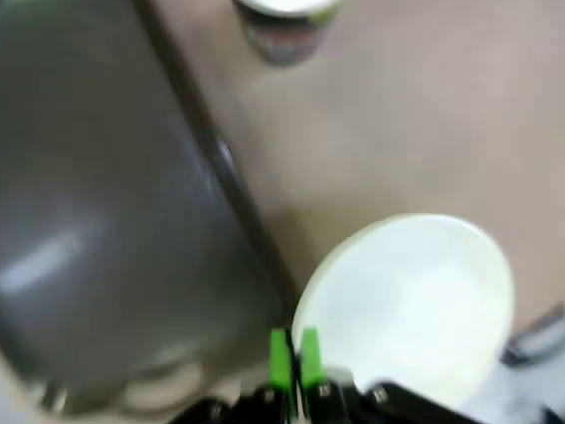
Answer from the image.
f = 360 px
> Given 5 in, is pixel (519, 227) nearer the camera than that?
No
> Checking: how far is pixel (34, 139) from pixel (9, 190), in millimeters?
42 mm
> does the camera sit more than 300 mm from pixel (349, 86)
No
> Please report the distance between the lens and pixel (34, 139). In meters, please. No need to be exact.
0.20 m
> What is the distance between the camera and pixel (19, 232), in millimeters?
209 mm
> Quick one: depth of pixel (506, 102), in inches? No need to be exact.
10 in
